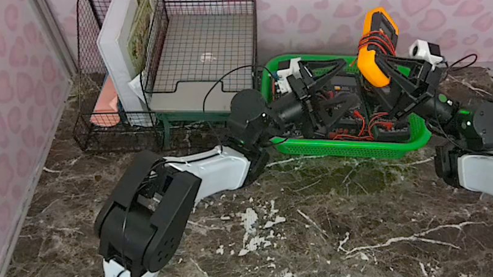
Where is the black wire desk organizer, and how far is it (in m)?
(159, 52), 1.053 m
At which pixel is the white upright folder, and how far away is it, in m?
(124, 41), 0.957 m
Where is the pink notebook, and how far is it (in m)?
(104, 114), 1.045 m
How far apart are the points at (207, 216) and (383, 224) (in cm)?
36.7
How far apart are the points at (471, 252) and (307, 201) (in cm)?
33.8
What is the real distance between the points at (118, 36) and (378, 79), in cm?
51.6
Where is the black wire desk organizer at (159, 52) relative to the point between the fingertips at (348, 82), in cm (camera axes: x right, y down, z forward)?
-39.4, -8.0, 23.2
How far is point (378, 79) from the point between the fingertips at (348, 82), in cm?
7.4
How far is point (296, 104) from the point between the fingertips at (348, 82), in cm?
10.8
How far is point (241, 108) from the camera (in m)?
0.729
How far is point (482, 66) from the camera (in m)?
1.238
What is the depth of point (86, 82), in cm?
121.0
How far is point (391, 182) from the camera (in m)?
1.014
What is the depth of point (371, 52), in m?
0.751
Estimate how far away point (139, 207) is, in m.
0.578
